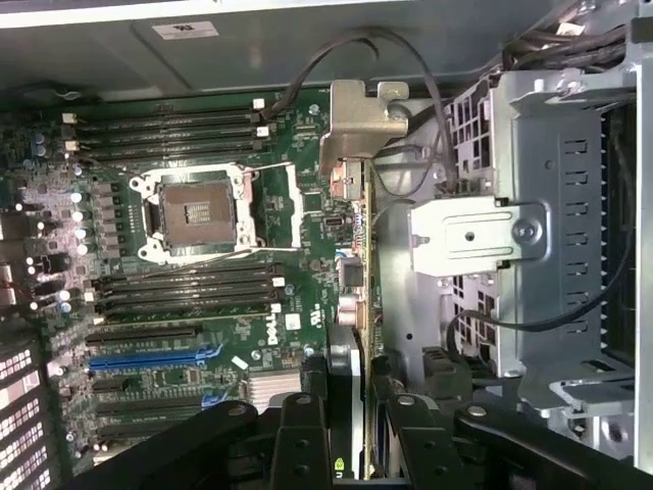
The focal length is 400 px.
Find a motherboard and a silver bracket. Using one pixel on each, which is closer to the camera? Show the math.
Motherboard: at (178, 237), depth ≈ 32.3 cm
Silver bracket: at (463, 235), depth ≈ 25.0 cm
Compare the depths: 25.0 < 32.3
Closer: silver bracket
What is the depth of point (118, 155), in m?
0.32
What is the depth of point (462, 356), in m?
0.29
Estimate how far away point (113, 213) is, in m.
0.32
